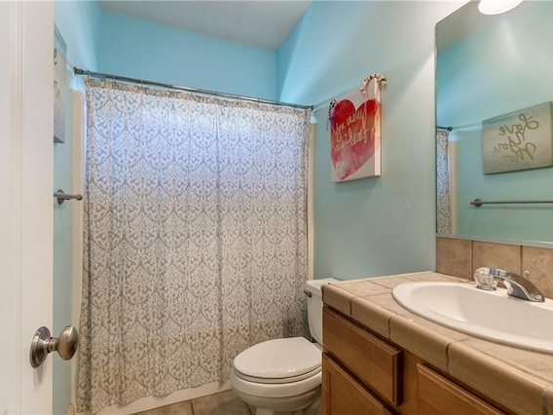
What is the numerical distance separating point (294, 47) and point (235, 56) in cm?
59

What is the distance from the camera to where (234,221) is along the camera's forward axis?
6.09ft

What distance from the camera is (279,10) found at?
2109mm

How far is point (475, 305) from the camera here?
2.77 ft

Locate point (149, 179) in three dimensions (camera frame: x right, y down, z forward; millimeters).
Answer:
(-759, -166, 1659)

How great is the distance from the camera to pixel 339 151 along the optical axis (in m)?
1.71

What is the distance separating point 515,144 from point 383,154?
1.85 feet

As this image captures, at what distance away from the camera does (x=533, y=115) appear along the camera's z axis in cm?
83

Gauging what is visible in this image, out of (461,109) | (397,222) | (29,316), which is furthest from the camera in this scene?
(397,222)

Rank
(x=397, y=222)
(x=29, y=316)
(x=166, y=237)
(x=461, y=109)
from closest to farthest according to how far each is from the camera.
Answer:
(x=29, y=316), (x=461, y=109), (x=397, y=222), (x=166, y=237)

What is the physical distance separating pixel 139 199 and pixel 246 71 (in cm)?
165

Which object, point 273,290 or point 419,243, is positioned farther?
point 273,290

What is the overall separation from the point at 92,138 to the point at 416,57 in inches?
66.8

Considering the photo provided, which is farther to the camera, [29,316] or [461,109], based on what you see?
[461,109]

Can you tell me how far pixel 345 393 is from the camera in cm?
84

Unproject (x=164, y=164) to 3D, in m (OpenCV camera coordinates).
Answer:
(-0.69, -0.27, 1.70)

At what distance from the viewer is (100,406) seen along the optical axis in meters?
1.57

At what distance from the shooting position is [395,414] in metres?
0.67

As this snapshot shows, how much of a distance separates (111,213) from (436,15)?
1.85 m

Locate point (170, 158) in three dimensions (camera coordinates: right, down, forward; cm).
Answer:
(-65, -30, 171)

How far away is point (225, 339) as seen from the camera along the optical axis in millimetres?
1842

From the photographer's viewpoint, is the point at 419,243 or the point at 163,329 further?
the point at 163,329

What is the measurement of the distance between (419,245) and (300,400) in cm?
90
